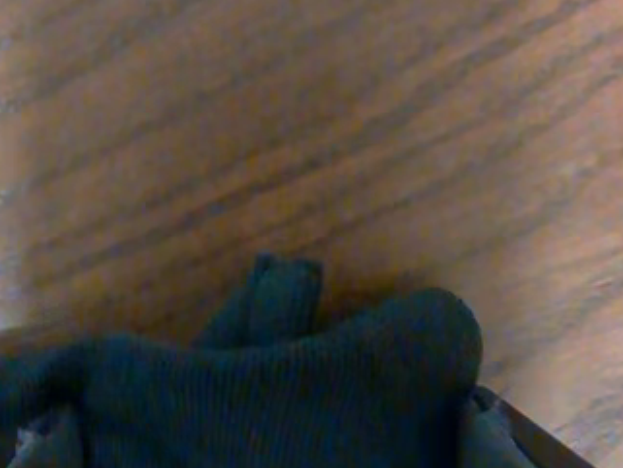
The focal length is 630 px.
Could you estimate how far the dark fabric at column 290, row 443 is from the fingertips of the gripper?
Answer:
about 0.5 cm
